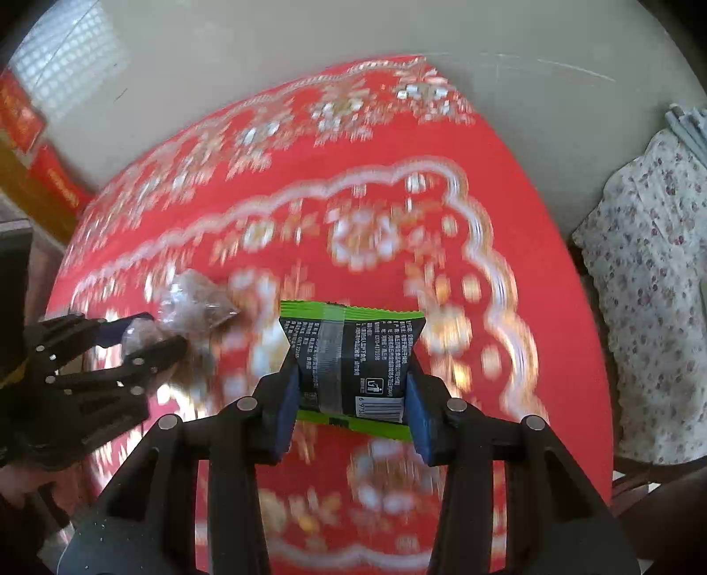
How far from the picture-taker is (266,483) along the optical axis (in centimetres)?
12.7

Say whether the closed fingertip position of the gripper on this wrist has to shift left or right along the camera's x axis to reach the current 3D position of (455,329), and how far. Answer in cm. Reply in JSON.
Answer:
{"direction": "right", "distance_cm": 5.7}

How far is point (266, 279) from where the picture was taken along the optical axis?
0.185 m

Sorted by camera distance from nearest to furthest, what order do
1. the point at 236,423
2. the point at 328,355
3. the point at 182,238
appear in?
the point at 236,423, the point at 328,355, the point at 182,238

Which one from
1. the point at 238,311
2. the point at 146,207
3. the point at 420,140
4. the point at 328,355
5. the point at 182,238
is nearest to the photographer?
the point at 328,355

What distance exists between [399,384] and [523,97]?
23.07 inches

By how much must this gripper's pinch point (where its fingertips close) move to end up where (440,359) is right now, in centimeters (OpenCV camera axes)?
(4.7, 0.1, 0.8)

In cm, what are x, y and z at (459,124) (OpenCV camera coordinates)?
(10.5, -15.7, 21.1)

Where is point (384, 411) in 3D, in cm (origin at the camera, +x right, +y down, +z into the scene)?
(1.4, 5.0, 10.3)

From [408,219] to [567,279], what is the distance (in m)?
0.116

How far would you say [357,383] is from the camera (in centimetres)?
10.1

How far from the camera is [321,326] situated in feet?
0.364

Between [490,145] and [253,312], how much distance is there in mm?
237

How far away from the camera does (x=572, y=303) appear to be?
12.7cm

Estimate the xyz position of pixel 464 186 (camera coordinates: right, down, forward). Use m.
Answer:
(0.085, -0.076, 0.179)

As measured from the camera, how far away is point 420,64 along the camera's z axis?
29.0 cm

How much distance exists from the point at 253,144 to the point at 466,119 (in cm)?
23.6

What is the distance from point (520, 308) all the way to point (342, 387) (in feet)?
0.362

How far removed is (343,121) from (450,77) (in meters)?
0.277

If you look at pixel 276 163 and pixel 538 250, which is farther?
pixel 276 163

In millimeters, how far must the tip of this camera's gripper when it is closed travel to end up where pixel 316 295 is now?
57

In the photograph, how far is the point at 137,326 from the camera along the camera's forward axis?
0.142 meters

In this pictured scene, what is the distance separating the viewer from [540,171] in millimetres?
517

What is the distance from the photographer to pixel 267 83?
0.357 metres

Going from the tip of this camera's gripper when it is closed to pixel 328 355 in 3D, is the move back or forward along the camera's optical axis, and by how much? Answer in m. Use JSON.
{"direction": "back", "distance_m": 0.026}

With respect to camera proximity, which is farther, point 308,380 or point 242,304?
point 242,304
